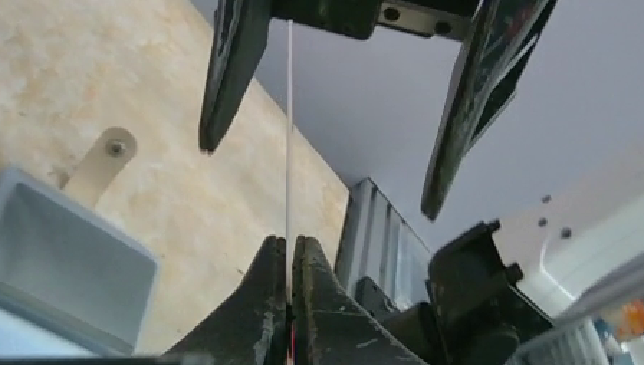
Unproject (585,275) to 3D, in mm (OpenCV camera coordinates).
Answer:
(177, 62, 428)

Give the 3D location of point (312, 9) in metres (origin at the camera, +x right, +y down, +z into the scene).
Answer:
(-0.004, -0.065, 0.232)

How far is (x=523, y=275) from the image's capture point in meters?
0.428

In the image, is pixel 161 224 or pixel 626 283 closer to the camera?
pixel 161 224

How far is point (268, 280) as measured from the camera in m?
0.110

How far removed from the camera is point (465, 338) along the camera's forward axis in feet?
1.476

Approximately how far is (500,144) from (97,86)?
497 mm

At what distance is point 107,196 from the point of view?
1.233 ft

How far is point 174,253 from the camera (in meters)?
0.400

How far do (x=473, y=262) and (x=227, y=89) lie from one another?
0.316m

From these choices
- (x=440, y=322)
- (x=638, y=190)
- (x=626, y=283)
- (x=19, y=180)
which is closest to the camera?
(x=19, y=180)

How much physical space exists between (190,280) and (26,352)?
0.143 metres

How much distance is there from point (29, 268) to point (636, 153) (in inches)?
14.65

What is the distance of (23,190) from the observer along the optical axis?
0.948 ft

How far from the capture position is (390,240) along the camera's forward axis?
0.738m

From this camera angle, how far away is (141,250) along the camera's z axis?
0.330 metres

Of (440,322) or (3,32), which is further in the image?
(440,322)

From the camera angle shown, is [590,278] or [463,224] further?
[463,224]

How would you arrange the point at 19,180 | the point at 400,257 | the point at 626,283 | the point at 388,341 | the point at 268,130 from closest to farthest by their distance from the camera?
the point at 388,341 < the point at 19,180 < the point at 268,130 < the point at 400,257 < the point at 626,283

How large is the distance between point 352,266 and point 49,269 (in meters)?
0.365

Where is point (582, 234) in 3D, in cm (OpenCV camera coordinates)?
(17.0, 3.4, 41.6)

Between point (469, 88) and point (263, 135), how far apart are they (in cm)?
45.0

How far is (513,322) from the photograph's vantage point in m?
0.442
